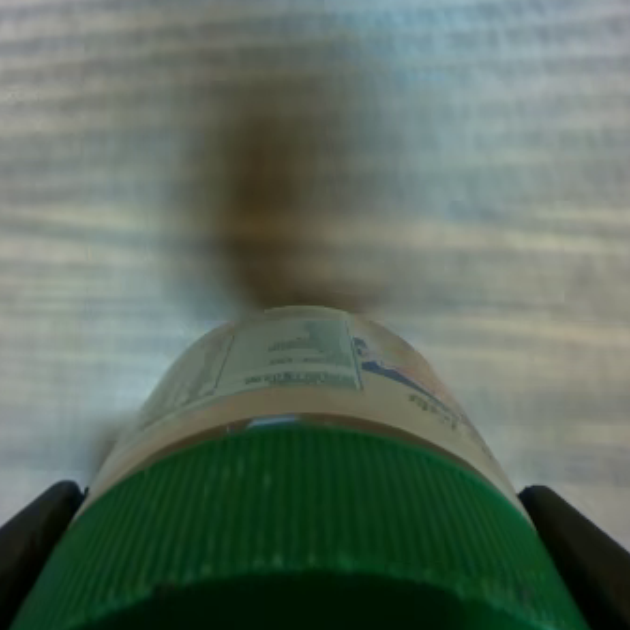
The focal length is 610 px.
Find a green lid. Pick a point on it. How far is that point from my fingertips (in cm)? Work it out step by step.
Where the fingertips would meet: pixel (317, 518), depth ≈ 9.5 cm
Green lid: pixel (297, 529), depth ≈ 6.0 cm
Forward = object depth - fingertip depth = 6.0 - 9.5 = -3.5 cm
Right of the fingertips ≈ -0.2 cm
Down from the fingertips ≈ -1.2 cm
Distance = sqrt(forward^2 + right^2 + down^2) = sqrt((-3.5)^2 + (-0.2)^2 + (-1.2)^2) = 3.7 cm
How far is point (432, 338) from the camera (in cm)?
17.3
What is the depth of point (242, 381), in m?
0.09
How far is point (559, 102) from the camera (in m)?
0.15
